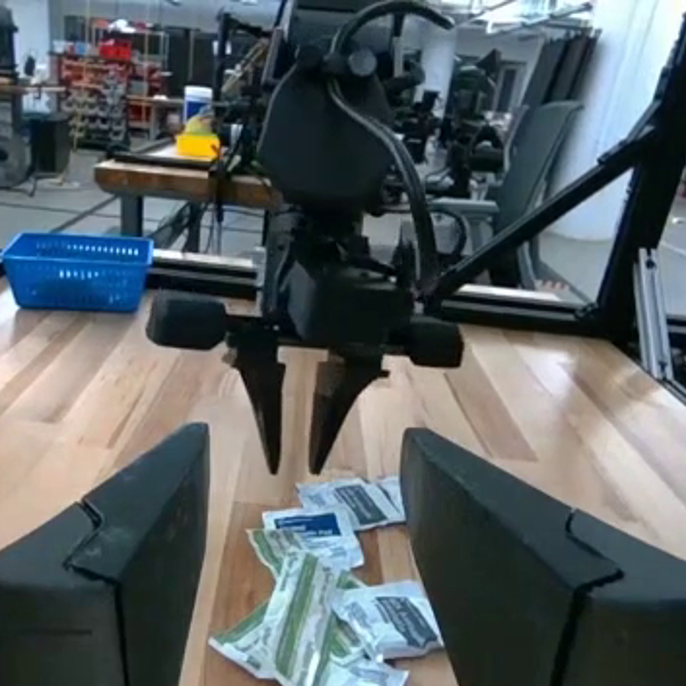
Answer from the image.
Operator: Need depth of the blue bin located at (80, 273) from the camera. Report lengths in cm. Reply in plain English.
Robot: Along the camera's viewing axis, the blue bin located at (80, 273) is 66 centimeters out.
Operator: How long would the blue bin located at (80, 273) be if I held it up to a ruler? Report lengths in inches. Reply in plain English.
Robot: The object referred to as the blue bin located at (80, 273) is roughly 6 inches long.
